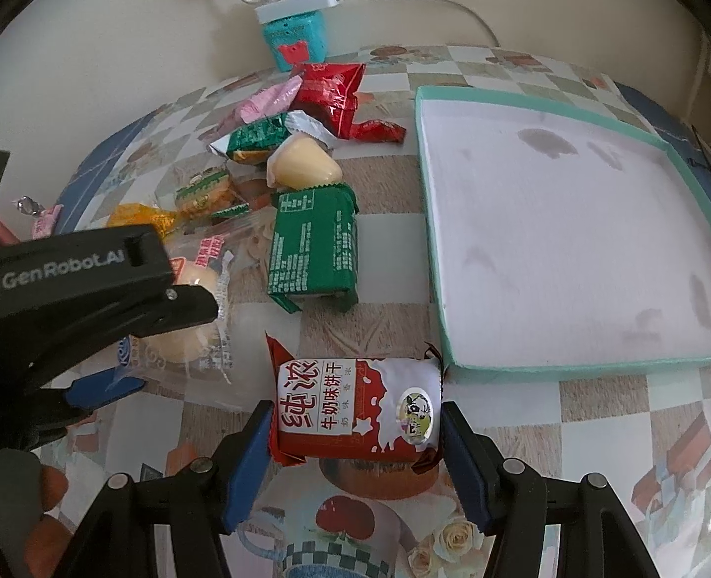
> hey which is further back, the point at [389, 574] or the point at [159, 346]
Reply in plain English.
the point at [159, 346]
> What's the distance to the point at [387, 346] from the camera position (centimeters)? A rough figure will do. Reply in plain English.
The camera is 15 centimetres from the point at [387, 346].
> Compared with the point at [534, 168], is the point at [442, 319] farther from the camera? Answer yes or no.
No.
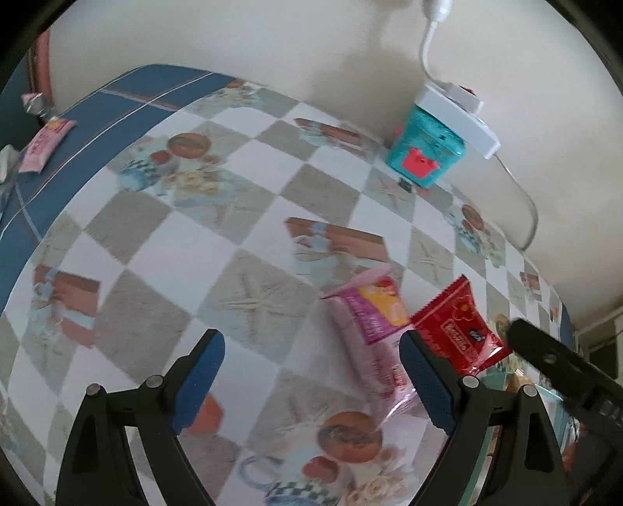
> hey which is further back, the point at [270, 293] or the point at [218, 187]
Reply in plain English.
the point at [218, 187]
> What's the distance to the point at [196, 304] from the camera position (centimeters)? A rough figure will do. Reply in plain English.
The camera is 15 centimetres from the point at [196, 304].
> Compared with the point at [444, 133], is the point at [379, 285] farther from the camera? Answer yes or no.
No.
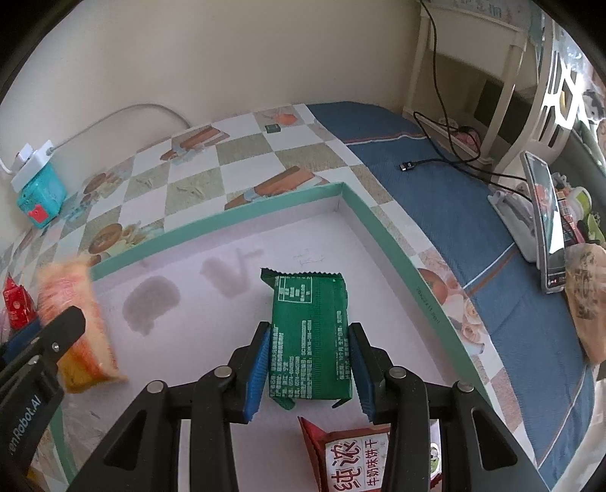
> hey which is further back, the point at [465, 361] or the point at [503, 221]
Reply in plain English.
the point at [503, 221]
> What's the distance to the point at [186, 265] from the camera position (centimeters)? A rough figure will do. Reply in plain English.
The camera is 17 centimetres from the point at [186, 265].
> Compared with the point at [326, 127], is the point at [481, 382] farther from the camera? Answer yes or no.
No.
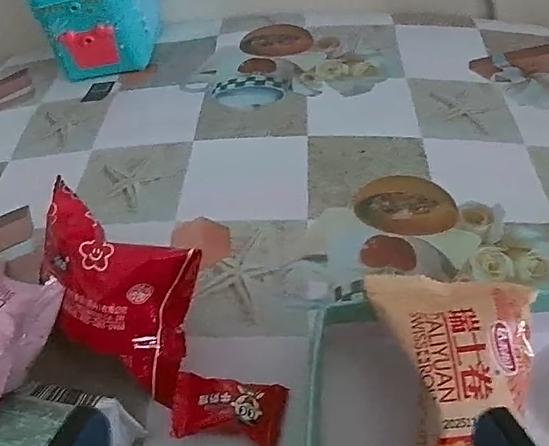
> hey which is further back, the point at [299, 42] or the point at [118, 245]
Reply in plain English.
the point at [299, 42]
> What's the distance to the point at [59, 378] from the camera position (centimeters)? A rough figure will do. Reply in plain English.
The camera is 20 centimetres from the point at [59, 378].
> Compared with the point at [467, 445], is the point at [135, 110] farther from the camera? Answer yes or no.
Yes.
